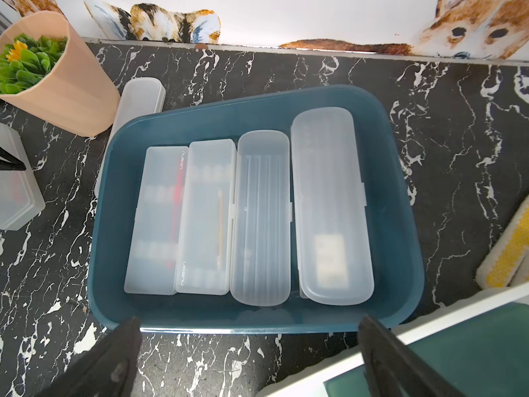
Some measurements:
### Tell me how far the end effector's fingertips are from the dark blue storage box at (399, 205). (in cm)
approx. 20.0 cm

